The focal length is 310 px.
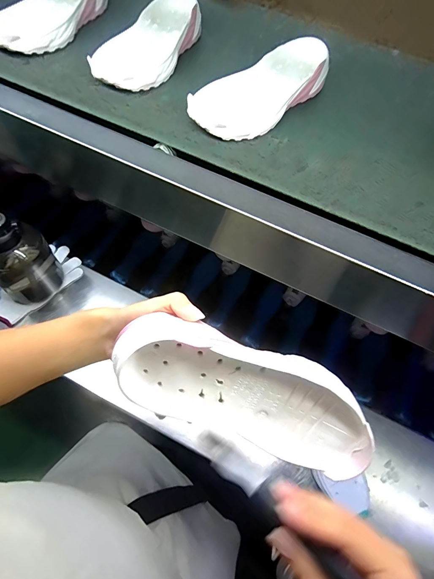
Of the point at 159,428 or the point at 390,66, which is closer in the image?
the point at 390,66

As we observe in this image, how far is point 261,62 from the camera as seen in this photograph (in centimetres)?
40.2

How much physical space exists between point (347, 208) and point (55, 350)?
335mm

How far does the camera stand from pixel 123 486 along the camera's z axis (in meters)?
0.396

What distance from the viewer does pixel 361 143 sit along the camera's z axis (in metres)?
0.402

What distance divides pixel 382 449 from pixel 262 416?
17.69 inches

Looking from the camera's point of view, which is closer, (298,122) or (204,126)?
(204,126)

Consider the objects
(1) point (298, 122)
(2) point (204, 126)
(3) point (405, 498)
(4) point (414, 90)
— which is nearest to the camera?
(2) point (204, 126)

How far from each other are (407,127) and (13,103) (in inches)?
19.35

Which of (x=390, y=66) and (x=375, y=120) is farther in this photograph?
(x=390, y=66)

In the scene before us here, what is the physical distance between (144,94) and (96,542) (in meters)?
0.475

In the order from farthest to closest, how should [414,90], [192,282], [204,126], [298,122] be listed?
1. [192,282]
2. [414,90]
3. [298,122]
4. [204,126]

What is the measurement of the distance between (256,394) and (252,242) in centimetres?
54.3

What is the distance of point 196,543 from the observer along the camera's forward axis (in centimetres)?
43.1

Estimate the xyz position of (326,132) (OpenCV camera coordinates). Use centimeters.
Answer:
(14.3, -20.5, 40.8)

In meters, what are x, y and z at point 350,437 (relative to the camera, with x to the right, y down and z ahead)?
(0.123, 0.137, 0.290)

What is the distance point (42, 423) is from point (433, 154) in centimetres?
99.6

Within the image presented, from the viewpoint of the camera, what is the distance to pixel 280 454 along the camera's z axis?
0.303 m

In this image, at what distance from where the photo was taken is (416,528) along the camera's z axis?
54.9 cm

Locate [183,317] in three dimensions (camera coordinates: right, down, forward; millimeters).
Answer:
(-27, 23, 257)

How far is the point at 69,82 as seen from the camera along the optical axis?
388mm

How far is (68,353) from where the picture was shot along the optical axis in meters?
0.288

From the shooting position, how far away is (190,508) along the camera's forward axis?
0.483 m
